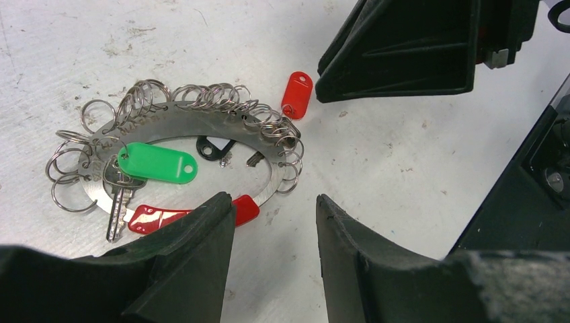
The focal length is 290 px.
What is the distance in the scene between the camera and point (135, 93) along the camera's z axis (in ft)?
0.656

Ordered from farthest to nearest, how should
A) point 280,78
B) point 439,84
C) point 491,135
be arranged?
point 491,135 → point 280,78 → point 439,84

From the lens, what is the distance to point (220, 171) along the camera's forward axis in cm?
20.7

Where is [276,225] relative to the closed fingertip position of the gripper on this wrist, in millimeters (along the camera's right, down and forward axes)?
(0, 27, 61)

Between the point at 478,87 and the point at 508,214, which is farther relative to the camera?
the point at 478,87

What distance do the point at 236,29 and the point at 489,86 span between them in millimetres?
318

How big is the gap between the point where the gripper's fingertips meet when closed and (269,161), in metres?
0.073

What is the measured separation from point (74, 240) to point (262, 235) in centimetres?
11.2

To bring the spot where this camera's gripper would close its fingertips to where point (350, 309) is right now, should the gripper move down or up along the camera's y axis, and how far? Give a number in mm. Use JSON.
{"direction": "down", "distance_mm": 17}

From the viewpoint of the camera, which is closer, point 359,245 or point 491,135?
point 359,245

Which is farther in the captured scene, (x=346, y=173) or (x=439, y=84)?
(x=346, y=173)

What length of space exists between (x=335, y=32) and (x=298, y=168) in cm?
15.4

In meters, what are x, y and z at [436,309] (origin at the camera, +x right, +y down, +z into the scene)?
(0.019, 0.018, 0.036)

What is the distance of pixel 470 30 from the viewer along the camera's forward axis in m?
0.128

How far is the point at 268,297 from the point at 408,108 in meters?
0.225

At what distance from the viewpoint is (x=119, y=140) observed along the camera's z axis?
18.3 cm

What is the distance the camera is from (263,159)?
0.222 m

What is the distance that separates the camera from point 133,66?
0.680 feet

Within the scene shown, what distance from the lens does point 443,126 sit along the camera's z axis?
30.6 centimetres

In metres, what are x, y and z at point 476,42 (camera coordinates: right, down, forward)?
(0.087, -0.056, 0.130)

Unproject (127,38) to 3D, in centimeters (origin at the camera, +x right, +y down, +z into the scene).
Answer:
(-11.5, -9.4, 21.2)

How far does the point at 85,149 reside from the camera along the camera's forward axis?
176 millimetres

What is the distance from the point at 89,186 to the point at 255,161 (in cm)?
10.7

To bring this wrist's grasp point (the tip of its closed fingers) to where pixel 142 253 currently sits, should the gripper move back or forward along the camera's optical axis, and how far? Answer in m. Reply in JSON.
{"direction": "back", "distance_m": 0.078}

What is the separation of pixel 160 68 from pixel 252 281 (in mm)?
166

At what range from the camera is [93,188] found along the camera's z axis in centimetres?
17.5

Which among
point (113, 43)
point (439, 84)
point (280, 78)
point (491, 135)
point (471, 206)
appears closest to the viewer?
point (439, 84)
